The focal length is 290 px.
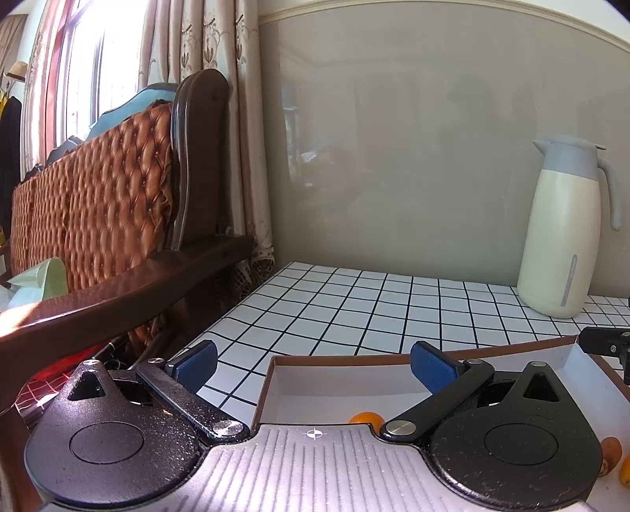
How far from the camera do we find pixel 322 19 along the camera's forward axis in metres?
0.427

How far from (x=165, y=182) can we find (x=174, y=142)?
0.074 m

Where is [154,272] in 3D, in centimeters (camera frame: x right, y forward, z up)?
(-22.6, 37.2, -0.1)

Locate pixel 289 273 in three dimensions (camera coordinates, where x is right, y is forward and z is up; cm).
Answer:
(-4.7, 53.9, -0.3)

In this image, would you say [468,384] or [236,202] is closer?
[468,384]

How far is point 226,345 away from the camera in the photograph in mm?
332

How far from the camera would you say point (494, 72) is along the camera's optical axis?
359 mm

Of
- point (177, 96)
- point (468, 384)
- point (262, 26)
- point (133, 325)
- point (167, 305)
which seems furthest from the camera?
point (262, 26)

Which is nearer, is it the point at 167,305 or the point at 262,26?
the point at 167,305

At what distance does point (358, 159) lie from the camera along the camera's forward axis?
0.513 meters

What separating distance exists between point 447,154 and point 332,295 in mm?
319

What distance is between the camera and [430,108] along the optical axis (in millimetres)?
432

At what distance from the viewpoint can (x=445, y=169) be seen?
1.515 feet

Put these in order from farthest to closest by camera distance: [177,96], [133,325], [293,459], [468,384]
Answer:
1. [177,96]
2. [133,325]
3. [468,384]
4. [293,459]

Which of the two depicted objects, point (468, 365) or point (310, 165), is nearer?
point (468, 365)

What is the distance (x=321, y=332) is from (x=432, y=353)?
0.822 ft

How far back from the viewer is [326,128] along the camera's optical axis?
0.513 meters

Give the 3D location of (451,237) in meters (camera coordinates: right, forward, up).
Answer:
(0.250, 0.496, 0.064)

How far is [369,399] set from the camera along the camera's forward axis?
0.243 meters

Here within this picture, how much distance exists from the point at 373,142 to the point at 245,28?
35.7 cm

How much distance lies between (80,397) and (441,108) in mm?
569

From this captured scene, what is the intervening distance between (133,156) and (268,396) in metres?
0.519

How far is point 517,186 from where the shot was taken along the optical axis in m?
0.418
